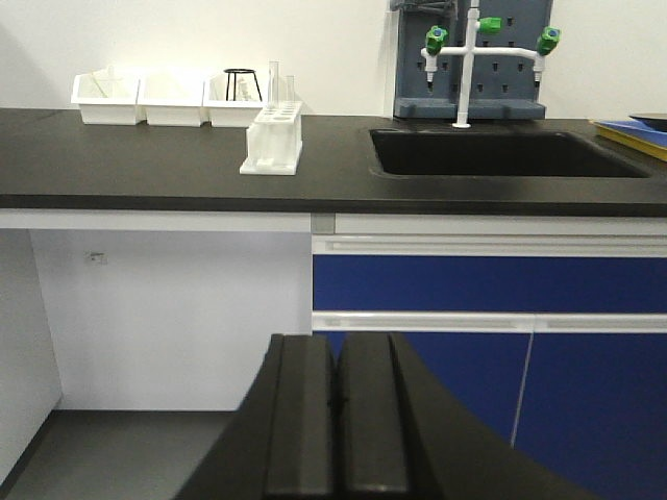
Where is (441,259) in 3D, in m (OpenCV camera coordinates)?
(0.180, 0.044, 0.854)

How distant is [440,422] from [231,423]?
3.4cm

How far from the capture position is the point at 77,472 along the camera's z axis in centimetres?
121.1

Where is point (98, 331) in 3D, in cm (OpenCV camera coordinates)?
(-57.7, 24.3, 128.5)

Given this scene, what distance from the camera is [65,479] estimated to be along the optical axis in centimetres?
119.3

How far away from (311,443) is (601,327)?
0.954 meters

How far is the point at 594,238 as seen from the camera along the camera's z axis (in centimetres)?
84.1

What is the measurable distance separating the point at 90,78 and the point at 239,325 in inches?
28.61

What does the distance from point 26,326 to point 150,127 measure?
0.542 m

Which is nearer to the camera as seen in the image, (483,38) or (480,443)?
(480,443)

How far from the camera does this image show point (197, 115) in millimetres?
1276

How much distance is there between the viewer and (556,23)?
55.39 inches

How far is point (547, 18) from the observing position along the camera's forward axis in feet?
4.476

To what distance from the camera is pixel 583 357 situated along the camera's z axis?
0.919m

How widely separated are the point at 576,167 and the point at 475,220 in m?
0.512

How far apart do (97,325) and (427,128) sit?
0.957 metres

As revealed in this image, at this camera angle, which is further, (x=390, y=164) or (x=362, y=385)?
(x=390, y=164)

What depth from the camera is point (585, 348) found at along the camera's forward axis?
912mm

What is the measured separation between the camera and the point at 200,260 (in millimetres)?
1218

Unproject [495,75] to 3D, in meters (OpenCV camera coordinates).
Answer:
(0.448, -0.435, 1.425)

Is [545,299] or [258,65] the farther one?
[258,65]

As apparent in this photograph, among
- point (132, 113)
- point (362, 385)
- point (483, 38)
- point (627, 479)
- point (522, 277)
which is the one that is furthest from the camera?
point (483, 38)

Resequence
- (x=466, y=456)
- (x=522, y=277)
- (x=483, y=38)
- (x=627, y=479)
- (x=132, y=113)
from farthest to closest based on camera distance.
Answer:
(x=483, y=38), (x=132, y=113), (x=627, y=479), (x=522, y=277), (x=466, y=456)
